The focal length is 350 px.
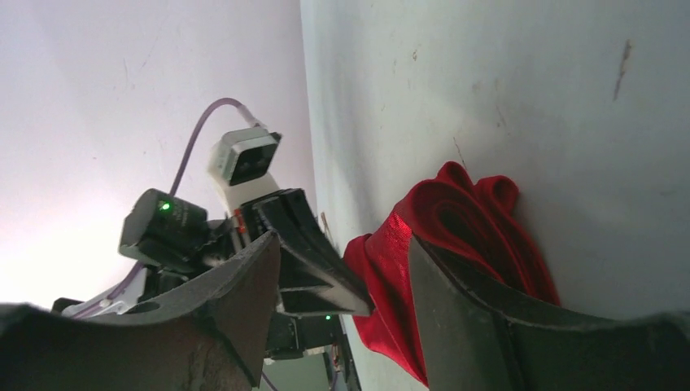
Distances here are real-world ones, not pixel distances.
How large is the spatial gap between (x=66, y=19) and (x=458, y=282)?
800 millimetres

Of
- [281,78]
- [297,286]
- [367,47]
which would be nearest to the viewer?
[367,47]

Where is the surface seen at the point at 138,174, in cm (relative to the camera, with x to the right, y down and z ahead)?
(-45.8, -4.6, 76.2)

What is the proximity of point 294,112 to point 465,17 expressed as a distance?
0.69 m

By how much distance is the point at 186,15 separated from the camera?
2.103ft

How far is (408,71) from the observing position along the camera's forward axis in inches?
6.70

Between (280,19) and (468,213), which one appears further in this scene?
(280,19)

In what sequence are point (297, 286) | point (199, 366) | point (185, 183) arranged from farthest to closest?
point (185, 183)
point (297, 286)
point (199, 366)

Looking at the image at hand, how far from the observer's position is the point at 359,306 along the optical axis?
273mm

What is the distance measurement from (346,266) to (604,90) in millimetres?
237

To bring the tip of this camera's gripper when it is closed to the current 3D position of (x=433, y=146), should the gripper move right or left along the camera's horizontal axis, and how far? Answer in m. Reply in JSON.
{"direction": "right", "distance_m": 0.039}

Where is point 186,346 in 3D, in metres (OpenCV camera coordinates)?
(-0.029, 0.027, 0.062)

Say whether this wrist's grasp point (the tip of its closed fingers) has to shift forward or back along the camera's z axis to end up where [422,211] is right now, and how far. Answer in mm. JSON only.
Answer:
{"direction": "back", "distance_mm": 35}

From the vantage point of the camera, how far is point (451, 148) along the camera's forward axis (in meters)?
0.14

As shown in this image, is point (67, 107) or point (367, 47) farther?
point (67, 107)

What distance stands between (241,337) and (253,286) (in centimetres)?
1.6

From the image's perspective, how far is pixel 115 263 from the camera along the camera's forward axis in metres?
0.85

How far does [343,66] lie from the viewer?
31.5 centimetres

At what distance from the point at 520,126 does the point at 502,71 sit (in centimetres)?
1.8

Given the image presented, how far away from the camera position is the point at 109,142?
0.72 metres

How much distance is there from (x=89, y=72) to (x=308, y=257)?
0.65 meters

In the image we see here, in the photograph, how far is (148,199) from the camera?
310mm

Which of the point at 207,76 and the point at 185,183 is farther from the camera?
the point at 185,183

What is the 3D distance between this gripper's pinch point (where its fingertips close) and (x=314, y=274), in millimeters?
145

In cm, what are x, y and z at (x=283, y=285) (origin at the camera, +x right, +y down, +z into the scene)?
(-5.4, 7.5, 29.4)

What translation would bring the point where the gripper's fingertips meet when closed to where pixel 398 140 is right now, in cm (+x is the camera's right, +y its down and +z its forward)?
(3.0, -4.8, 4.7)

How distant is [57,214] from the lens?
0.76 metres
